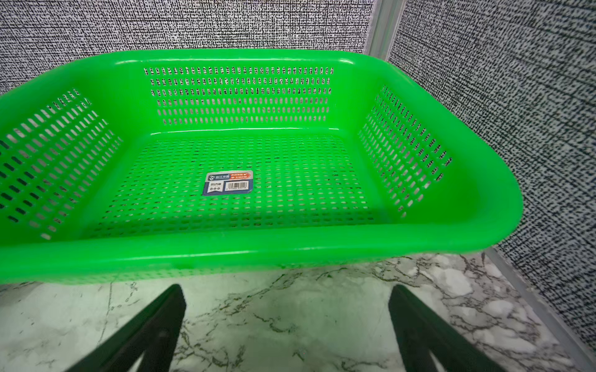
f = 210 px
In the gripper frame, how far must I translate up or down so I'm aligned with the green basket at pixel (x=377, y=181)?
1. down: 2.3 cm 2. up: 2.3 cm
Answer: 1. down: 2.3 cm
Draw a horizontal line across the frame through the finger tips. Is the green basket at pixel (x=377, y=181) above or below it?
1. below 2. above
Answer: 2. above
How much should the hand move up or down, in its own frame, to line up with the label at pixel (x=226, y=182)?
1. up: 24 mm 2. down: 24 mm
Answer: 2. down: 24 mm
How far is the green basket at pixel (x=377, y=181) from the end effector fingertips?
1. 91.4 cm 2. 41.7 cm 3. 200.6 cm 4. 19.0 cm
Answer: 4. 19.0 cm
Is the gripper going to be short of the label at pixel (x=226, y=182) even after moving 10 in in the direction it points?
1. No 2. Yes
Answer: 1. No
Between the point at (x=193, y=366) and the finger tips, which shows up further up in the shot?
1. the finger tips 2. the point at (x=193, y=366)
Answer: 1. the finger tips
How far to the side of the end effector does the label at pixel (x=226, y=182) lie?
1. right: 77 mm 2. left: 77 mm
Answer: 2. left: 77 mm
